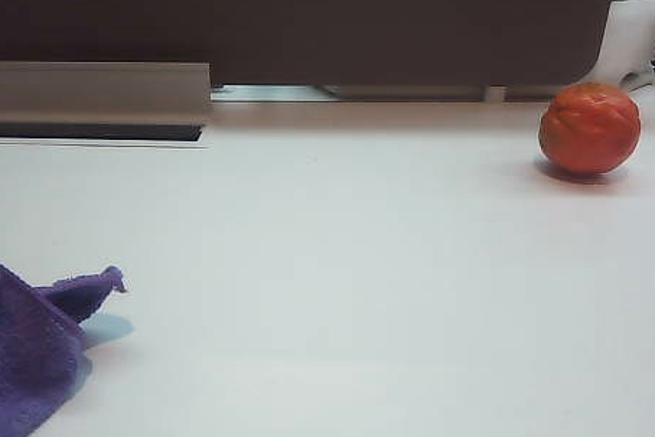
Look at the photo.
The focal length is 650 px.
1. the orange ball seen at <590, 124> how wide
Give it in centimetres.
roughly 7.4 cm
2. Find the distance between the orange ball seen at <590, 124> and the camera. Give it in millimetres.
roughly 525 mm
